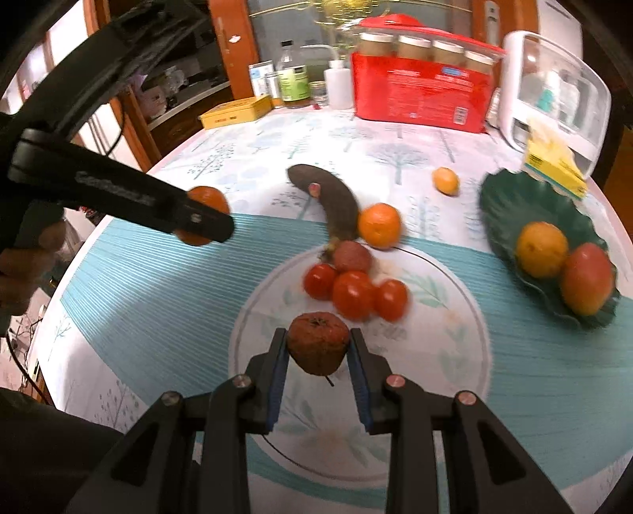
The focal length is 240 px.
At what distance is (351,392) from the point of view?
147mm

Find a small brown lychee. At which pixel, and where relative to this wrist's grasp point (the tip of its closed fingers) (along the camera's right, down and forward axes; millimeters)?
[318, 343], offset (0, -6, -29)

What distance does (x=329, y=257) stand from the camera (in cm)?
20.8

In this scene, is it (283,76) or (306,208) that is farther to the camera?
(283,76)

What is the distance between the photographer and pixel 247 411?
0.063m

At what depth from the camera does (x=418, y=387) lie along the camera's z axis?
0.223ft

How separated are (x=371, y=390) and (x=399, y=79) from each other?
1.557 feet

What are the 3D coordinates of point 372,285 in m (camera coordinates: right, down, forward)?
(0.037, 0.009, 0.161)

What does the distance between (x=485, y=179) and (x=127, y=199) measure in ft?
1.075

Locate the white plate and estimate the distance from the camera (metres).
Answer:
(454, 348), 0.153 metres

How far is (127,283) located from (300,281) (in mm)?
225

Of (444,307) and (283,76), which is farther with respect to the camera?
(283,76)

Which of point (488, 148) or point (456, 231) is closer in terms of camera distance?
point (456, 231)

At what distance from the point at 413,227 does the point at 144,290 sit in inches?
11.84

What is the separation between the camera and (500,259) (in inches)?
7.50

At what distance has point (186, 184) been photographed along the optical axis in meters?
0.351

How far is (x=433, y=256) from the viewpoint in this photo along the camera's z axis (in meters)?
0.203

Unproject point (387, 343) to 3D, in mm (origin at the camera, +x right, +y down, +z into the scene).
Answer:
(51, 51, 164)

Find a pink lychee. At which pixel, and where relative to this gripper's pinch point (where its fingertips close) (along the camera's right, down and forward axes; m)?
(351, 256), offset (0.025, -0.048, 0.050)

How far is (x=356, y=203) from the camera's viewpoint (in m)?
0.222
